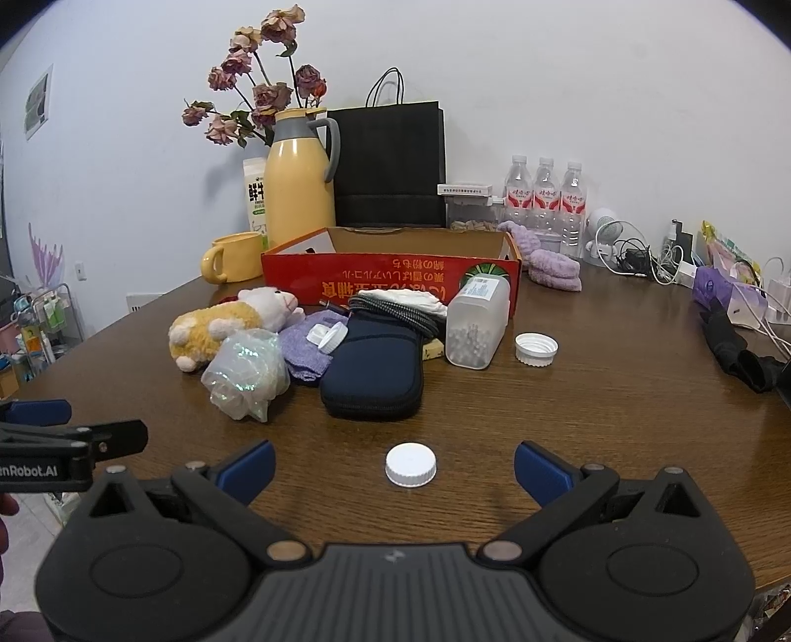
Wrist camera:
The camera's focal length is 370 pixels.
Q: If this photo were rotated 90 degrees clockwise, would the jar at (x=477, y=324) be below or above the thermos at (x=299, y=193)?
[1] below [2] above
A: 1
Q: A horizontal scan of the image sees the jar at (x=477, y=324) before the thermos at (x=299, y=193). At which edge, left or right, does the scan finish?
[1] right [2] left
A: 2
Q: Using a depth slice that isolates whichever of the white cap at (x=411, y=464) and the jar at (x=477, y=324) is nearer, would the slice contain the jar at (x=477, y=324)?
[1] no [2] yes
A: 1
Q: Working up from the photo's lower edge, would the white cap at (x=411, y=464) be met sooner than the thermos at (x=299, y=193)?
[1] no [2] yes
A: 2
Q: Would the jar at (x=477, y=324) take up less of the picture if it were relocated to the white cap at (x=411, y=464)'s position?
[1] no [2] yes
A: 1
